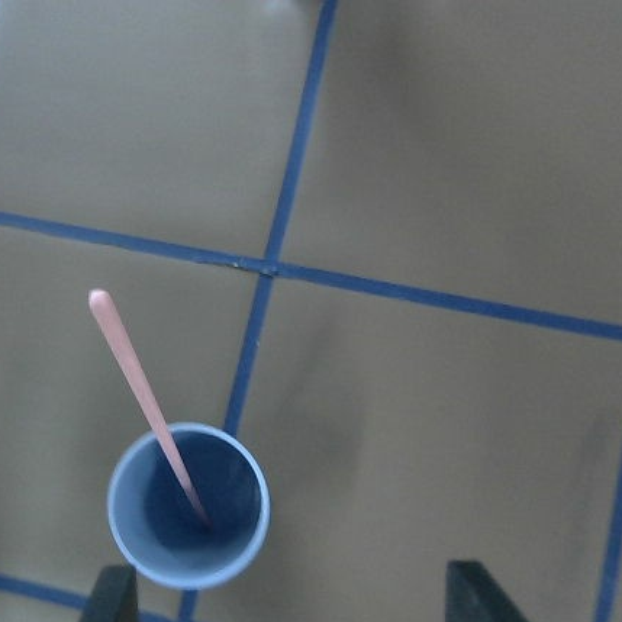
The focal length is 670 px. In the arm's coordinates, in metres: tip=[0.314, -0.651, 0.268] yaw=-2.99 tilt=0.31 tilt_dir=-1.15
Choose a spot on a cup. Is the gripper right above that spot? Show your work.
Cup: at (160, 535)
Going straight down, the gripper lands at: (299, 520)
Offset right in the picture ~ -0.079 m
Offset up in the picture ~ -0.005 m
Picture right, in the arm's axes = (cos(yaw), sin(yaw)) = (cos(-2.99), sin(-2.99)) = (-0.989, -0.151)
Picture up, in the arm's axes = (-sin(yaw), cos(yaw)) = (0.151, -0.989)
Move = offset right * picture right + offset up * picture up = -0.079 * (-0.989, -0.151) + (-0.005) * (0.151, -0.989) = (0.077, 0.017) m
New position = tip + move = (0.314, -0.651) + (0.077, 0.017) = (0.391, -0.634) m
Length of the move = sqrt(0.077**2 + 0.017**2) = 0.079 m
Lined up (within 0.02 m)? 0.079 >= 0.02, so no
